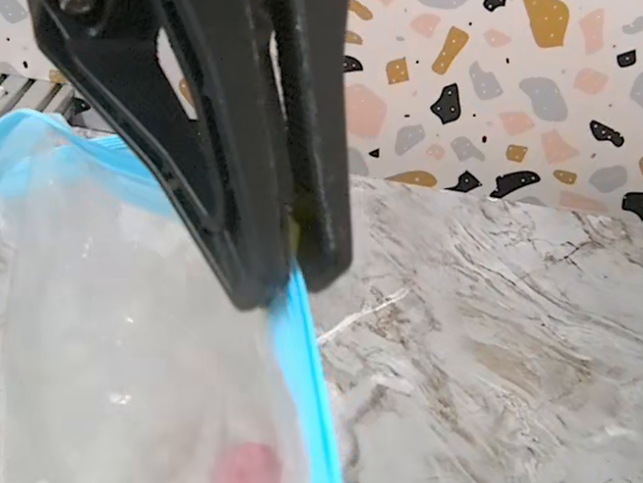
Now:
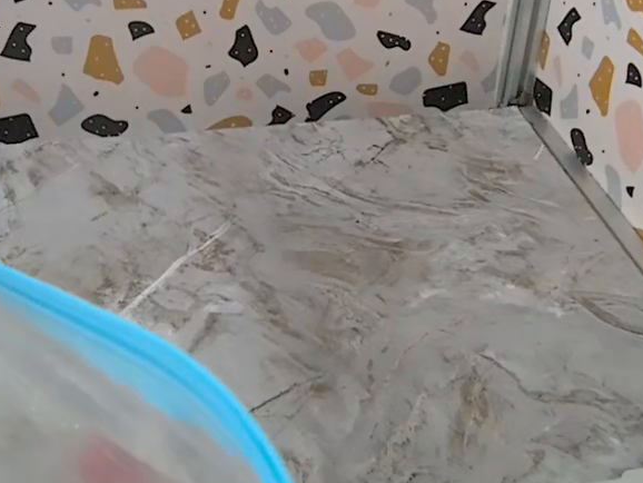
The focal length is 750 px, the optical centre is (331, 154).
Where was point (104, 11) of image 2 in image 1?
hidden
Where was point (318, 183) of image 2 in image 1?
[505, 269]
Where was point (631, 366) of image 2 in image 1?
out of view
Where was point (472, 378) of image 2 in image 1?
out of view
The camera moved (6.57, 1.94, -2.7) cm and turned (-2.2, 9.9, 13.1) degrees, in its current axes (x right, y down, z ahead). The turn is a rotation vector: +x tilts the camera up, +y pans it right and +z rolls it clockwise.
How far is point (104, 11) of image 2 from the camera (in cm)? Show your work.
In image 1: hidden, so can't triangulate
Depth: about 77.5 cm
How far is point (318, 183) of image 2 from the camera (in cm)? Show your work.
In image 1: (505, 269)
Lens distortion: small, but non-square pixels can throw off triangulation
Depth: about 71.7 cm
